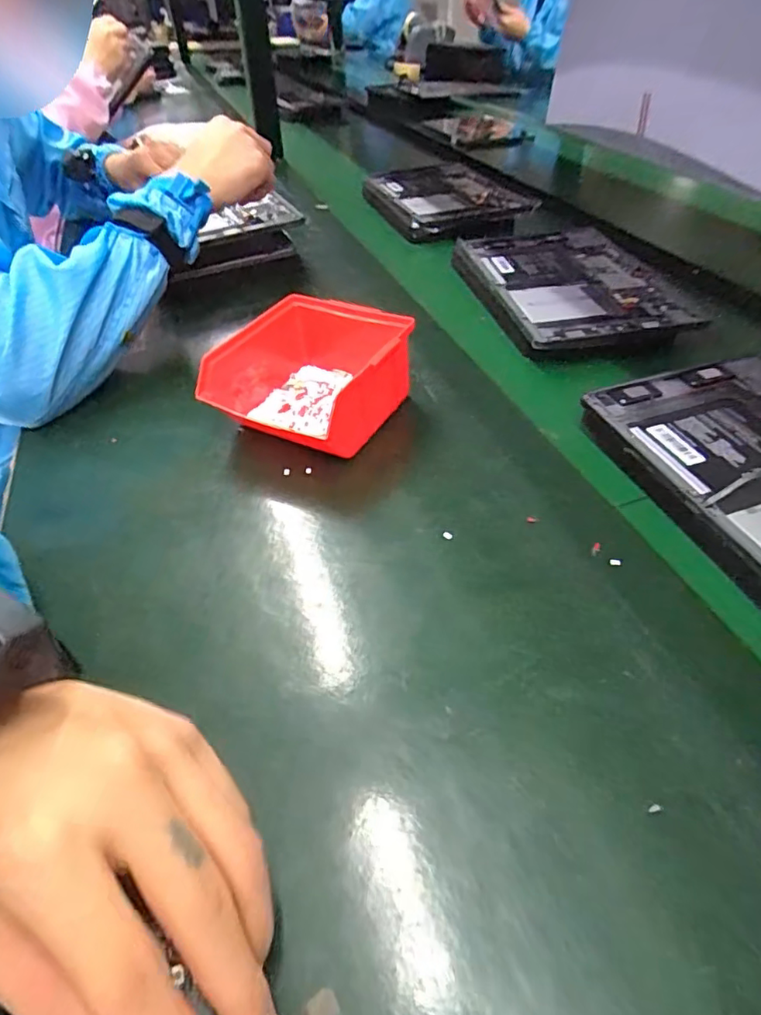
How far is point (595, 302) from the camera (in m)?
0.581
